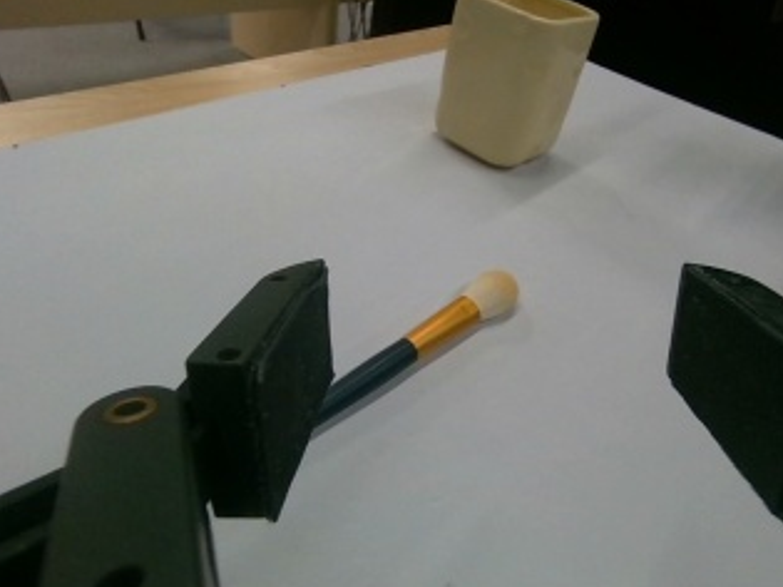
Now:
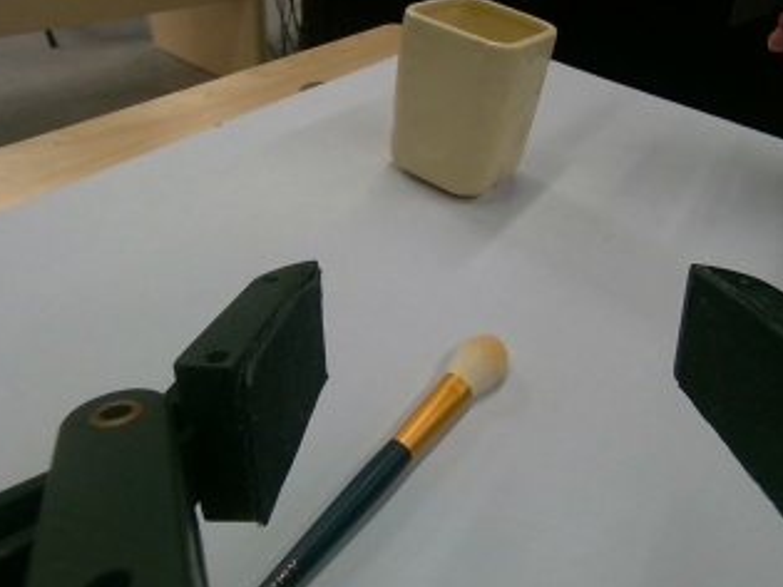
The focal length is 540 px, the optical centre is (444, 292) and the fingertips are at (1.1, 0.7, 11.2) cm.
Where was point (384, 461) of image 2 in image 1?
[392, 353]
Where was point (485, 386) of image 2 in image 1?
[494, 314]
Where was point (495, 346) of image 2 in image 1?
[508, 281]
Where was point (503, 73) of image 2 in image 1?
[544, 50]
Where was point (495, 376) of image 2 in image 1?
[504, 307]
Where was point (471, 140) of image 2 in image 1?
[508, 110]
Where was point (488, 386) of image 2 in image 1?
[497, 314]
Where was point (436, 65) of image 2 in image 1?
[482, 39]
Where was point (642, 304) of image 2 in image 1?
[655, 275]
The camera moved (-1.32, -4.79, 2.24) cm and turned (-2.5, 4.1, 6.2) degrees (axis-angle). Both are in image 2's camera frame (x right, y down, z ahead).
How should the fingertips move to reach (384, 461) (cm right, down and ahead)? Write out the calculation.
Match in image 1: (392, 353)
Lens distortion: small
Without the rotation = (392, 353) rotated by (2.5, -4.1, -6.2) degrees = (359, 337)
Disparity in y = 337 - 461 = -124 px
Pixels from centre = 337 - 292 = 45 px
Depth = (focal length * move down - pixels from centre * move ahead) / disparity = (540 * (-4.79) - 45 * 2.24) / (-124) = (-2586.6 - 100.8) / (-124) = -2687.4 / (-124) = 21.7 cm
Right of the camera = (x - centre x) * depth / focal length = (384 - 444) * 21.7 / 540 = -2.4 cm
Down from the camera = (y - centre y) * depth / focal length = (461 - 292) * 21.7 / 540 = 6.8 cm
From the fingertips = (right, down, depth) - fingertips = (-2.4, 6.8, 21.7) - (1.1, 0.7, 11.2) = (-3.5, 6.1, 10.5) cm
Between the fingers? no
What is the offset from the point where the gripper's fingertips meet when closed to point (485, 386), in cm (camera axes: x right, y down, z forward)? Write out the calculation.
Match in image 1: (494, 314)
Lens distortion: small
Without the rotation = (494, 314) rotated by (2.5, -4.1, -6.2) degrees = (456, 287)
Disparity in y = 287 - 386 = -99 px
Pixels from centre = 287 - 292 = -5 px
Depth = (focal length * move down - pixels from centre * move ahead) / disparity = (540 * (-4.79) - (-5) * 2.24) / (-99) = (-2586.6 - (-11.2)) / (-99) = -2575.4 / (-99) = 26.0 cm
Right of the camera = (x - centre x) * depth / focal length = (485 - 444) * 26.0 / 540 = 2.0 cm
Down from the camera = (y - centre y) * depth / focal length = (386 - 292) * 26.0 / 540 = 4.5 cm
From the fingertips = (right, down, depth) - fingertips = (2.0, 4.5, 26.0) - (1.1, 0.7, 11.2) = (0.9, 3.8, 14.8) cm
Between the fingers? no
